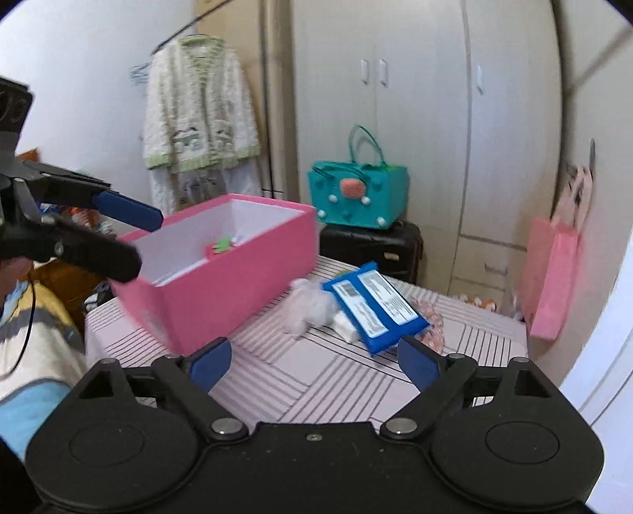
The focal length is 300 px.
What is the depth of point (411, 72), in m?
0.826
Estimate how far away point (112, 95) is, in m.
1.153
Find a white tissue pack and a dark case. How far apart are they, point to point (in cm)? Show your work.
White tissue pack: at (346, 328), depth ≈ 34.7 cm
Dark case: at (372, 247), depth ≈ 98.1 cm
Difference across the image ≈ 22.4 cm
Depth difference = 98.1 - 34.7 = 63.4 cm
Straight-line distance = √(difference across the image² + depth difference²) = √(22.4² + 63.4²) = 67.2 cm
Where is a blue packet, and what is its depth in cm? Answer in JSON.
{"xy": [374, 307], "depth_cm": 34.0}
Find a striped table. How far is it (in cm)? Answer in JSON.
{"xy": [317, 380], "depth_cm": 29.9}
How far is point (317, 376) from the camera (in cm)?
30.3
